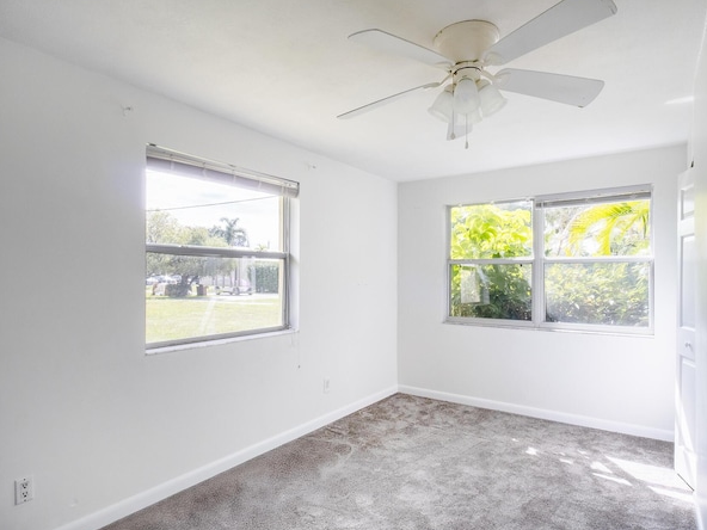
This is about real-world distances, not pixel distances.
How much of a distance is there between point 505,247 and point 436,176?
101 centimetres

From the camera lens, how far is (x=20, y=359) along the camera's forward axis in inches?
80.5

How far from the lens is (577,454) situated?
3.32 metres

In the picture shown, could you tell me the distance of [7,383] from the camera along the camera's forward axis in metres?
2.01

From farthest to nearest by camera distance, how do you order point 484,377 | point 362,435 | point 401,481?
1. point 484,377
2. point 362,435
3. point 401,481

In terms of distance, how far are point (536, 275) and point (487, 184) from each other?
39.1 inches

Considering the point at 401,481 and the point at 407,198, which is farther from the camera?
the point at 407,198

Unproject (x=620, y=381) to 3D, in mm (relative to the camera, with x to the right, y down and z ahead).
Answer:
(2218, 966, 3811)

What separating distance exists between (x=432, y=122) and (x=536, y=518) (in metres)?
2.42

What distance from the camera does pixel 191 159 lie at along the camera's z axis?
282cm

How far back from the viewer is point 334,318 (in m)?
4.04

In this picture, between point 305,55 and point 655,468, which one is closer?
point 305,55

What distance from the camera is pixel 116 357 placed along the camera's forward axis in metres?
2.41

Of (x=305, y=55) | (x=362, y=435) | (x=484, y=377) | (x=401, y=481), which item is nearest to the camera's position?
(x=305, y=55)

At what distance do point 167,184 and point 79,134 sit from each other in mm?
584

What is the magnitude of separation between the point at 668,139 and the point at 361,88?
249cm

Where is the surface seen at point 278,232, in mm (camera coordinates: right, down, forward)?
(-592, -262, 3581)

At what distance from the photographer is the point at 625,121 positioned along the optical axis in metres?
2.99

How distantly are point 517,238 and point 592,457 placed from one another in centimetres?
197

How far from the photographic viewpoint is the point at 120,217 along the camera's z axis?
2.42 m

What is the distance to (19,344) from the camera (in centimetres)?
204

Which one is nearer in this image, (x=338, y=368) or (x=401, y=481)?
(x=401, y=481)

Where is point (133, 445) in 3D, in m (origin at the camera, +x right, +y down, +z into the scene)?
(-1.21, 0.99, 2.49)
